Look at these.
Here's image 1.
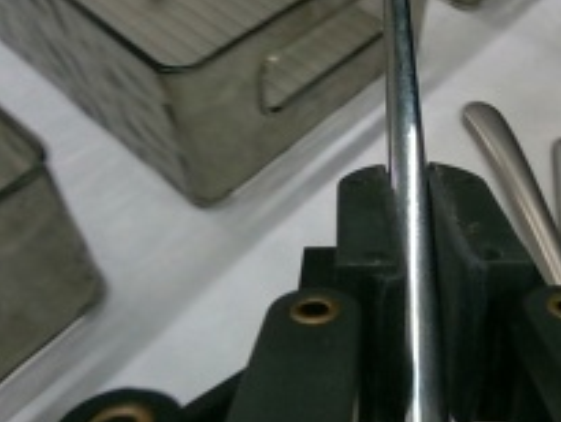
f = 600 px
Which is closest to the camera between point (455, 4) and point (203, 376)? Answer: For point (455, 4) versus point (203, 376), closer to the camera is point (203, 376).
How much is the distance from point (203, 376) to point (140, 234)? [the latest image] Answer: A straight line from point (203, 376) to point (140, 234) would be 0.065 meters long.
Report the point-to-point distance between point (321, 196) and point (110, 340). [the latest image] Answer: Point (321, 196) and point (110, 340) are 0.098 meters apart.
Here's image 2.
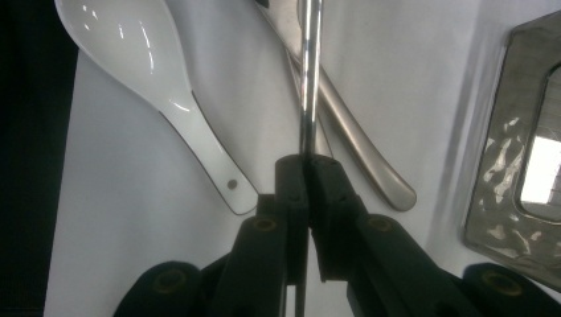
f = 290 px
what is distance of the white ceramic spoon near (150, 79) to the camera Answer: The white ceramic spoon near (150, 79) has a depth from the camera of 0.135 meters.
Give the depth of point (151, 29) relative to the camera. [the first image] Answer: Point (151, 29) has a depth from the camera of 0.316 meters.
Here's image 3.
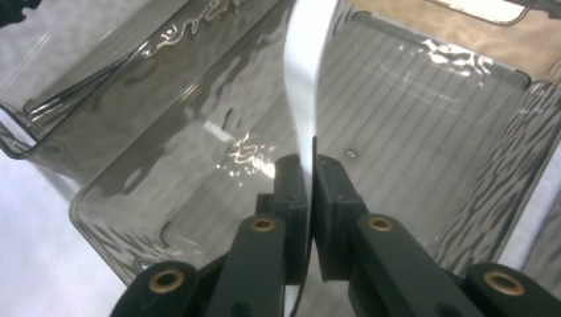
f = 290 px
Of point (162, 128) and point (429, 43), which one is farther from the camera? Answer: Comparing point (429, 43) with point (162, 128), the object at greater depth is point (429, 43).
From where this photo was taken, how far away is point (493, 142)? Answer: The distance from the camera to point (493, 142) is 0.193 meters.
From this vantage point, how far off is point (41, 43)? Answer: The image puts point (41, 43) at a depth of 0.251 meters.
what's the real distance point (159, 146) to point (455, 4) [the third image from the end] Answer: Measured point to point, point (159, 146) and point (455, 4) are 0.194 meters apart.
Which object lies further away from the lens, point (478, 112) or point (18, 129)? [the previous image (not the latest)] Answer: Of point (478, 112) and point (18, 129), the more distant from the viewpoint is point (478, 112).
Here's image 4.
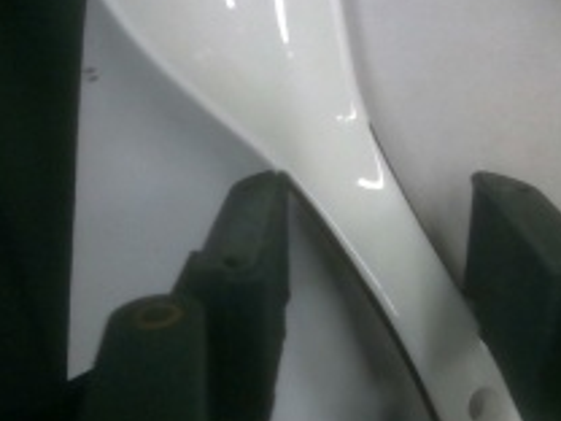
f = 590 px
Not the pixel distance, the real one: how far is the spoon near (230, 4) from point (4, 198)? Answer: The segment joining the spoon near (230, 4) and point (4, 198) has a length of 0.091 meters.
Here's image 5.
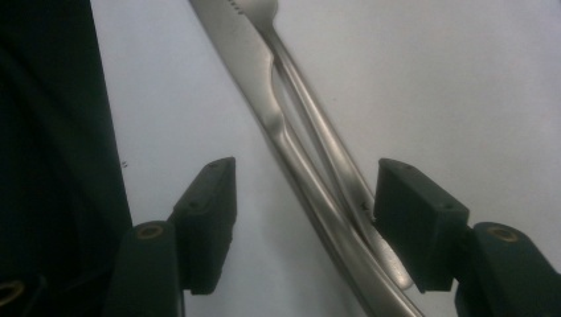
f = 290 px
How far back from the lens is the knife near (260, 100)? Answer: The knife near (260, 100) lies at roughly 0.132 meters from the camera.
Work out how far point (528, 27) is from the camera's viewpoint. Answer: In this image, the depth of point (528, 27) is roughly 0.133 meters.
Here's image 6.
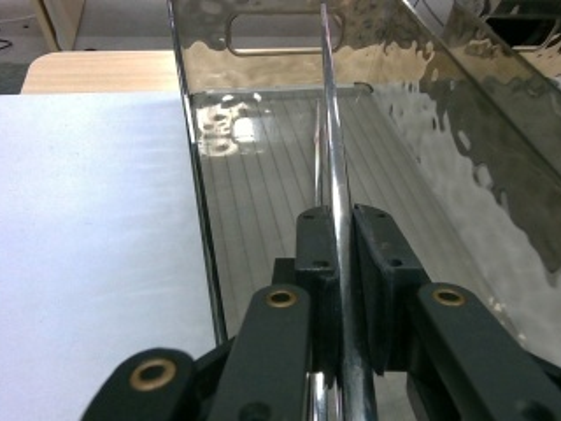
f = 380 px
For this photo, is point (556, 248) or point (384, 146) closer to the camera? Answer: Comparing how far point (556, 248) and point (384, 146) are from the camera, the nearer is point (556, 248).
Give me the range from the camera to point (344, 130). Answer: The depth of point (344, 130) is 0.275 meters.
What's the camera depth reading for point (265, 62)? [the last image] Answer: Seen from the camera, point (265, 62) lies at a depth of 0.287 meters.
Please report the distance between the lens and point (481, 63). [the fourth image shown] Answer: Seen from the camera, point (481, 63) lies at a depth of 0.110 meters.
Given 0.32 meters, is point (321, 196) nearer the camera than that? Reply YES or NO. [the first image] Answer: YES
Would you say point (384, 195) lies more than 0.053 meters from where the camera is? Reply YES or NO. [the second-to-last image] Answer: YES
